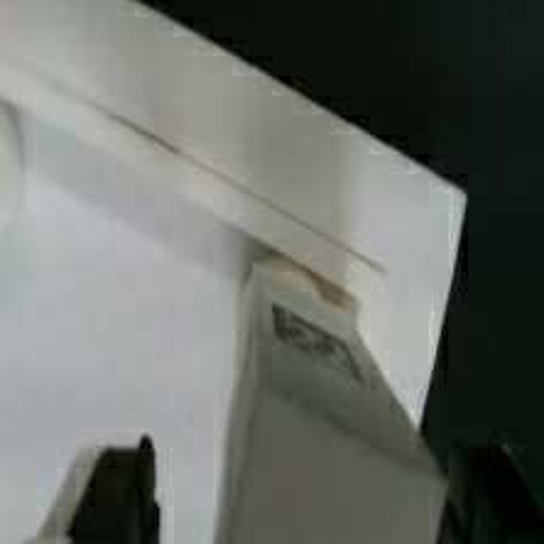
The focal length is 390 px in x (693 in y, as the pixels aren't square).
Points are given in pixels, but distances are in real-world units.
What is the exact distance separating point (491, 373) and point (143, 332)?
0.447 feet

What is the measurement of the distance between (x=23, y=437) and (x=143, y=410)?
1.77 inches

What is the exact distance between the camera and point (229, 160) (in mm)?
122

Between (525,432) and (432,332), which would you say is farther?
(525,432)

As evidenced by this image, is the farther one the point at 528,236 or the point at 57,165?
the point at 528,236

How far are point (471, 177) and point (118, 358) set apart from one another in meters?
0.136

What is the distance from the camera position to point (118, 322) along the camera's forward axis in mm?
137

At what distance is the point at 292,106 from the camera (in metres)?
0.119

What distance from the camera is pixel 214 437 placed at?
5.63 inches

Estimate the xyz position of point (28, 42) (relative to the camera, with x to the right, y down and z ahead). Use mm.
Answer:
(-75, -39, 119)

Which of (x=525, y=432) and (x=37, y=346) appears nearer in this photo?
(x=37, y=346)

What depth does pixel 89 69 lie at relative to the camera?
12.0cm

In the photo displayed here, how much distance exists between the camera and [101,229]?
5.19 inches

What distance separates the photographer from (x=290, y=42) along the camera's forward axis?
14.0 centimetres

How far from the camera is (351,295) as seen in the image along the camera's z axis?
128 millimetres

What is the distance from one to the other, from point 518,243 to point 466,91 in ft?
0.132

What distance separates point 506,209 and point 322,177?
0.079m

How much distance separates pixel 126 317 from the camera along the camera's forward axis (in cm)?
13.7

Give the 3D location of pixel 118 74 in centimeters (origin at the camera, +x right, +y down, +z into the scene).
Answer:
(-4.7, -3.4, 12.0)

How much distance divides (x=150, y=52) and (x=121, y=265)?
0.042 metres

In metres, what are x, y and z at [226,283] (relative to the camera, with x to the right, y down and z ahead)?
(-0.016, 0.002, 0.134)
